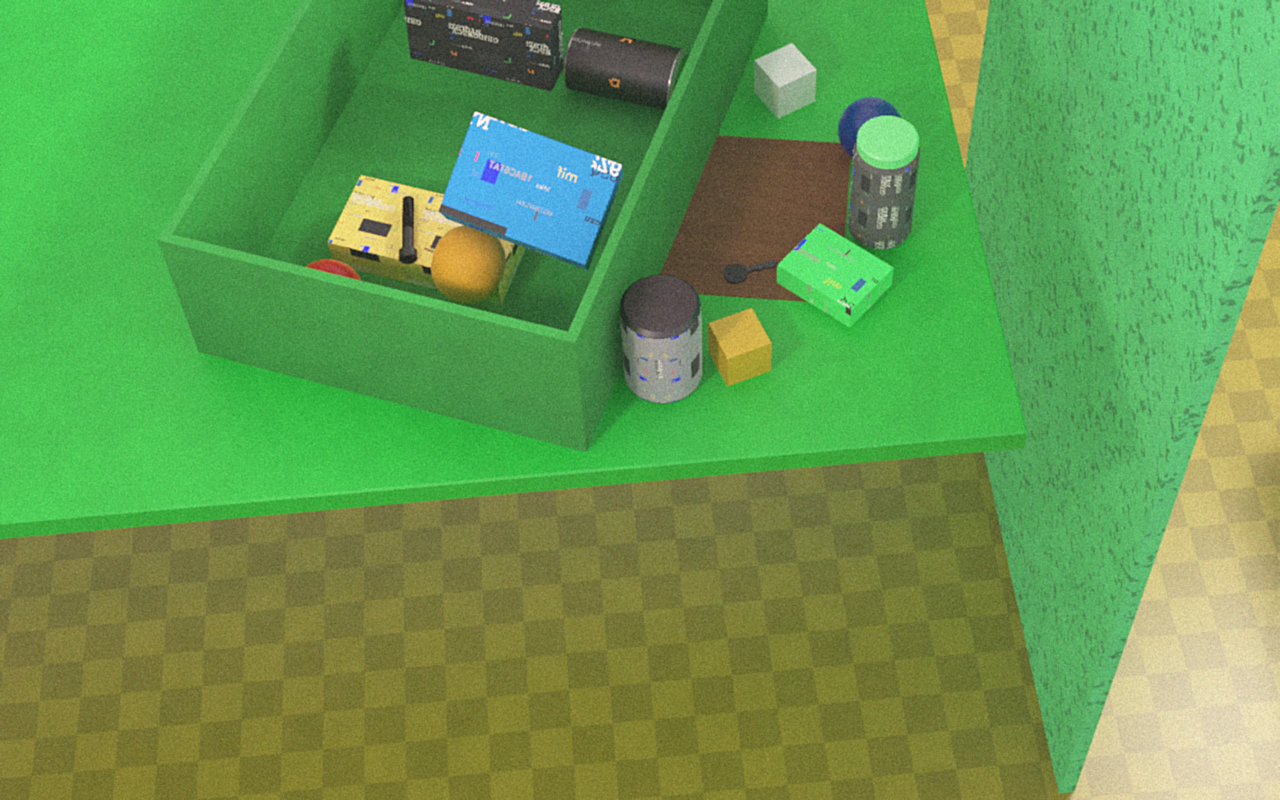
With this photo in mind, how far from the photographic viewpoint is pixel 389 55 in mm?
2141

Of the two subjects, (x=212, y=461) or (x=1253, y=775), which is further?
(x=1253, y=775)

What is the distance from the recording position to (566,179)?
5.894 feet

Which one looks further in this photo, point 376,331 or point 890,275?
point 890,275

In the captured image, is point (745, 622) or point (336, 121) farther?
point (745, 622)

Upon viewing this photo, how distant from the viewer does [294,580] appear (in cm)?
272.0

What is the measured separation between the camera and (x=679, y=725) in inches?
101.31

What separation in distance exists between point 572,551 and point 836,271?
0.93 m

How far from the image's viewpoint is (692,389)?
1865 millimetres

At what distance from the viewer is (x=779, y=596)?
105.43 inches

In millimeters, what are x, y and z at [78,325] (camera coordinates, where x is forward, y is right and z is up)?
(1947, -553, 73)

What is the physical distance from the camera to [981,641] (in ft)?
8.62

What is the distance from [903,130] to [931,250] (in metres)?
0.14

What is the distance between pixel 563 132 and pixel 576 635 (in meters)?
0.84

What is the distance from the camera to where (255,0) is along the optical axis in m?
2.20

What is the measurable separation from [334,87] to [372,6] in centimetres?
10.9

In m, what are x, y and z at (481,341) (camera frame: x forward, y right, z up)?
(1.745, -0.140, 0.052)
